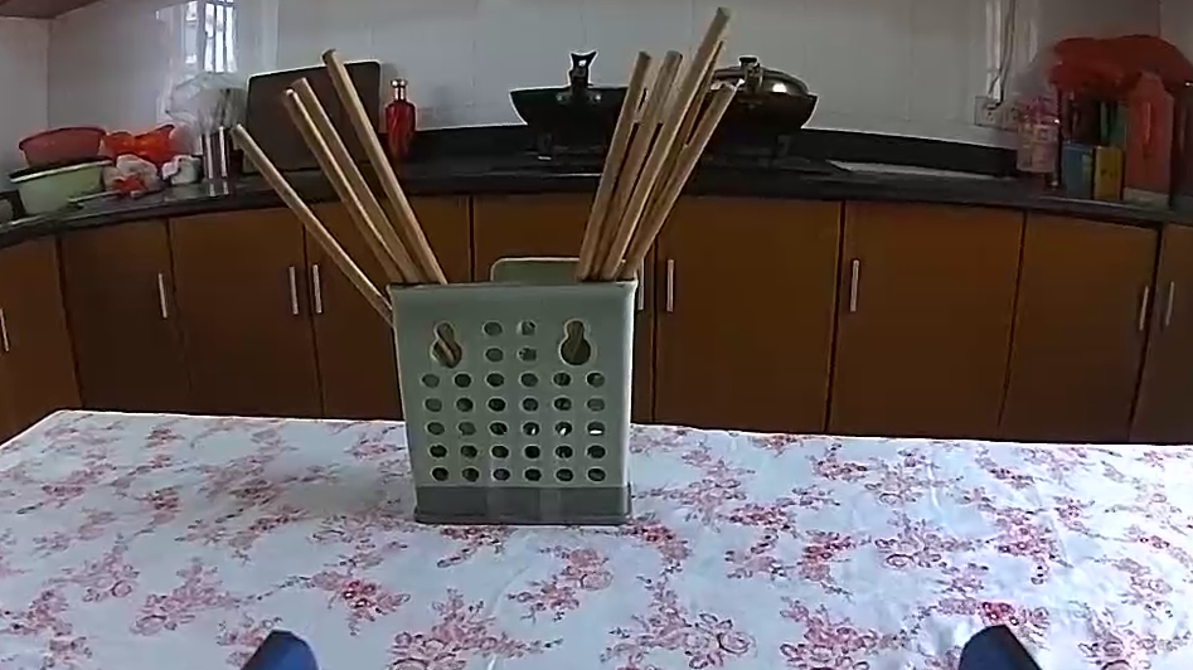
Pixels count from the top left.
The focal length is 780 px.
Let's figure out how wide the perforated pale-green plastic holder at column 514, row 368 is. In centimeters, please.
13 centimeters wide.

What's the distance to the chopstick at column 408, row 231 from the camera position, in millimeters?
The chopstick at column 408, row 231 sits about 359 millimeters away.

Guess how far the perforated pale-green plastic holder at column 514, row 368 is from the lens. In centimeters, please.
40 centimeters or so.

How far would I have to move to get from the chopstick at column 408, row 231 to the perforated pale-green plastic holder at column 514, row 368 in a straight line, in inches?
Roughly 4 inches in a straight line.

